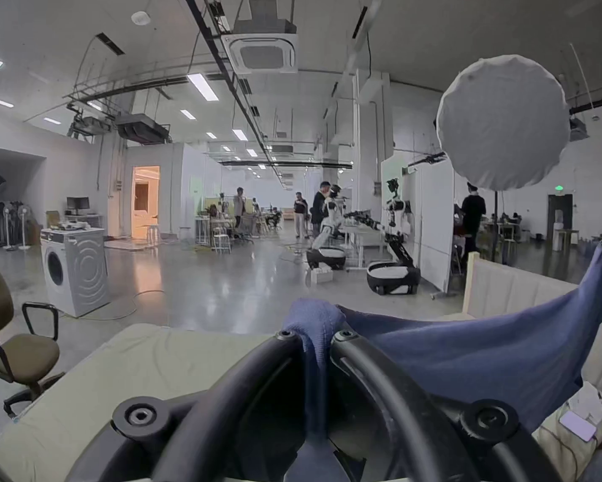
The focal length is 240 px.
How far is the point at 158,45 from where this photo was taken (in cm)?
388.2

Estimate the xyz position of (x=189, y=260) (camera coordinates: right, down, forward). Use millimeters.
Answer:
(-2361, 440, 4774)

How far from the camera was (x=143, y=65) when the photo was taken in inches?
175.64

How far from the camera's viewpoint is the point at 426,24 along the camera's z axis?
3.077 metres

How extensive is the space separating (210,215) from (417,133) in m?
6.443

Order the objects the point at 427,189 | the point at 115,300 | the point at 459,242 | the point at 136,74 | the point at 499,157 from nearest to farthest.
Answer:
the point at 499,157
the point at 115,300
the point at 427,189
the point at 459,242
the point at 136,74

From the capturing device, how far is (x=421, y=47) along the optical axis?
12.690 feet

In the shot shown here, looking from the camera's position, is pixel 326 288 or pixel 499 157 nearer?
pixel 499 157

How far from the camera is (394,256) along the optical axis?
3425 millimetres

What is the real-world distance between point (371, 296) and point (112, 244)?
6.495m

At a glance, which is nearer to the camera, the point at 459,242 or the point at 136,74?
the point at 459,242

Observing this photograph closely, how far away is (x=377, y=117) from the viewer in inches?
227.42

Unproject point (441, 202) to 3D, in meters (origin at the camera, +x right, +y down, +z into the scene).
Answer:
(1.868, -0.485, 2.815)

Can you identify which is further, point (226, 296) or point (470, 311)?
point (226, 296)

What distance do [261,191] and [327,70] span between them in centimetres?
417.2

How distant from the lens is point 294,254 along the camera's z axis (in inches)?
219.58

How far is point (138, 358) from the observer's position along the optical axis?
2.701ft

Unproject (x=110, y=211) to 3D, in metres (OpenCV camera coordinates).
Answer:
(-5.695, -0.717, 5.708)

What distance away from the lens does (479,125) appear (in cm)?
92.7

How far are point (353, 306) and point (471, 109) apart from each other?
7.632ft

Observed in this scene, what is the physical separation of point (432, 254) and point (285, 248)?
12.738 ft

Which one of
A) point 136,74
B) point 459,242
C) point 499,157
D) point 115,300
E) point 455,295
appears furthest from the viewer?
point 136,74

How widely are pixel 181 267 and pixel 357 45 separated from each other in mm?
5399
